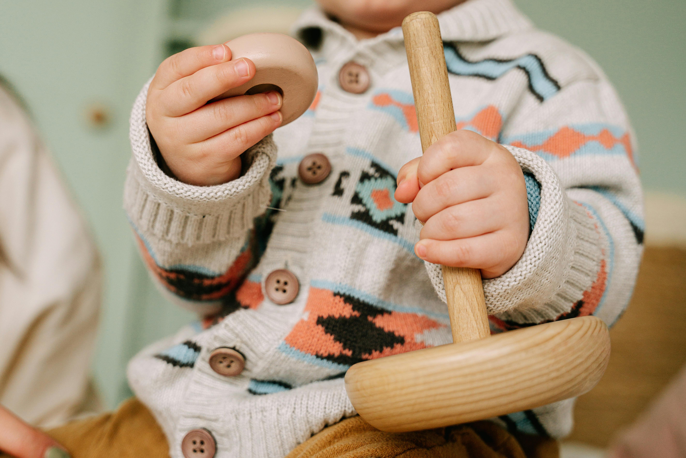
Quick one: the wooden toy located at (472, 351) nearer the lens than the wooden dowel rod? Yes
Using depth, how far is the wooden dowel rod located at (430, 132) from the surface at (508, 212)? 48 mm
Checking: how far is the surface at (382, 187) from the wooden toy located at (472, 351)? 176 mm
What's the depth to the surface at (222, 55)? 277 mm
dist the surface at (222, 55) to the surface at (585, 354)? 196 mm
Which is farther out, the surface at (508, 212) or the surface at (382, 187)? The surface at (382, 187)
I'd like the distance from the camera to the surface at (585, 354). 241 mm
